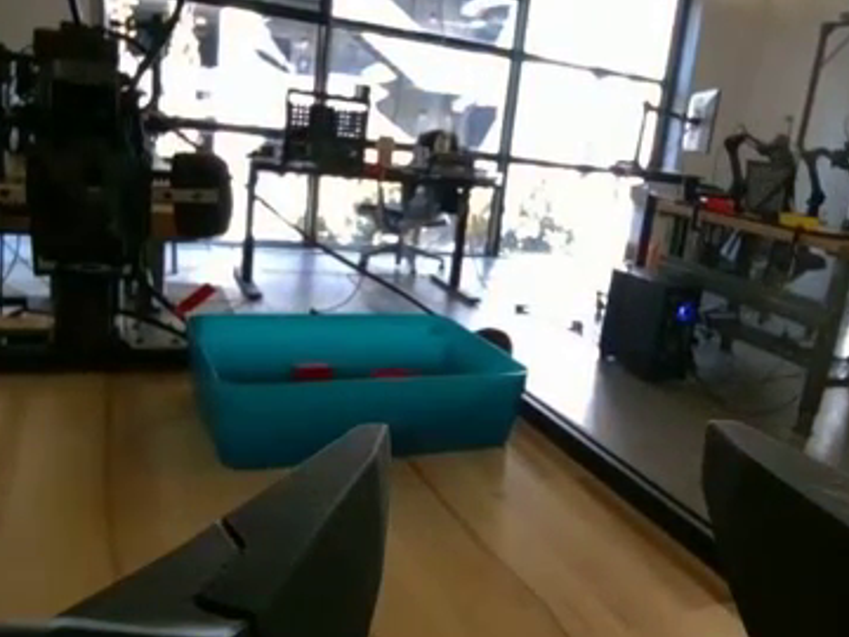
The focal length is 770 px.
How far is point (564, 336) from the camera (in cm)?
416.1
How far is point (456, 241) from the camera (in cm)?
452.2
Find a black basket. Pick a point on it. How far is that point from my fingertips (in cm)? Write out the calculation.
Where the fingertips would meet: at (567, 466), depth: about 10.9 cm
Black basket: at (326, 116), depth: about 392.6 cm
Forward = object depth - fingertip depth = 392.6 - 10.9 = 381.7 cm
Right of the fingertips: about -86.0 cm
Down from the fingertips: about -113.3 cm
Straight-line distance = sqrt(forward^2 + right^2 + down^2) = sqrt(381.7^2 + (-86.0)^2 + (-113.3)^2) = 407.3 cm
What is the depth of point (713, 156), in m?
4.196
